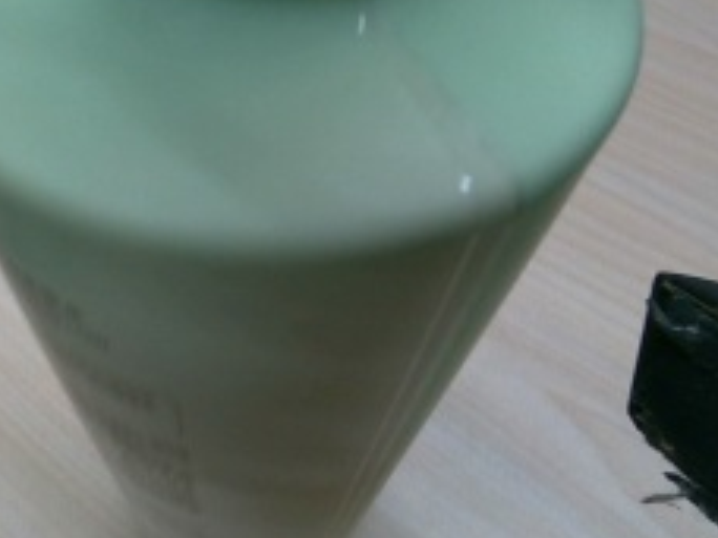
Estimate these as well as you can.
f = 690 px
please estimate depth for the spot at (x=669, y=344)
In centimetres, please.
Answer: Roughly 9.0 centimetres.
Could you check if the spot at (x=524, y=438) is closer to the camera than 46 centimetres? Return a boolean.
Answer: True
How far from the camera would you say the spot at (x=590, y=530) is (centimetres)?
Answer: Roughly 23.1 centimetres.
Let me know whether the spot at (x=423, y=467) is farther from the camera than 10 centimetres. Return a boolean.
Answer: True
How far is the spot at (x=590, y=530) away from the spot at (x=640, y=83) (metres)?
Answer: Roughly 0.221 metres.
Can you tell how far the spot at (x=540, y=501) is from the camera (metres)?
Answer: Roughly 0.233 metres.
